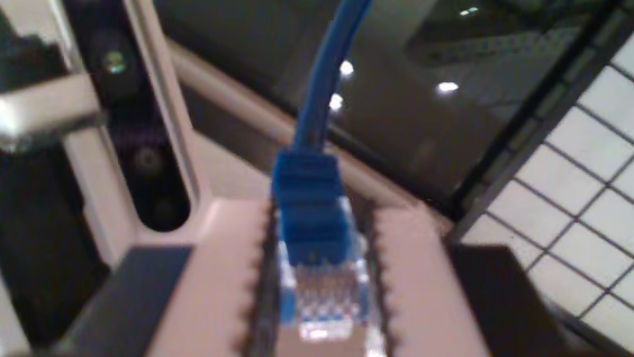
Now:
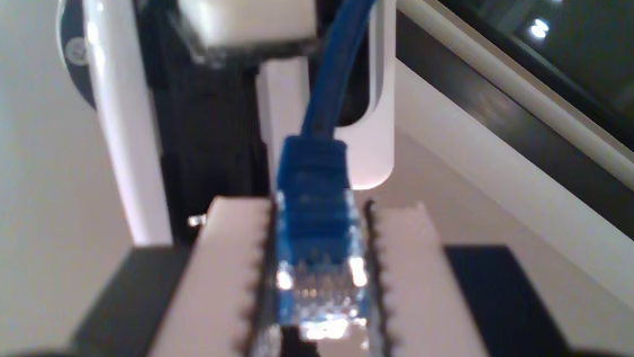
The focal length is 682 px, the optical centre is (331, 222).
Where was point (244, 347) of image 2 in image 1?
on the gripper
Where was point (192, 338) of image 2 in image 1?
moved
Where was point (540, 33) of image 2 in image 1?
[337, 102]
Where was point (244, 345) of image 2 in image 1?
on the gripper
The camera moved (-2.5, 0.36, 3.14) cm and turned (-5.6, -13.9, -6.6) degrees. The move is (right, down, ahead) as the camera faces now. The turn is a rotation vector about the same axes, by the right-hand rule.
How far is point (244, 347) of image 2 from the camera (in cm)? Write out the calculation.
Match in image 1: it moves with the camera, so can't triangulate
Depth ≈ 8.0 cm
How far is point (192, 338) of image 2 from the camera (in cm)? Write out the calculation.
Match in image 1: it moved, so can't triangulate
Depth ≈ 8.3 cm
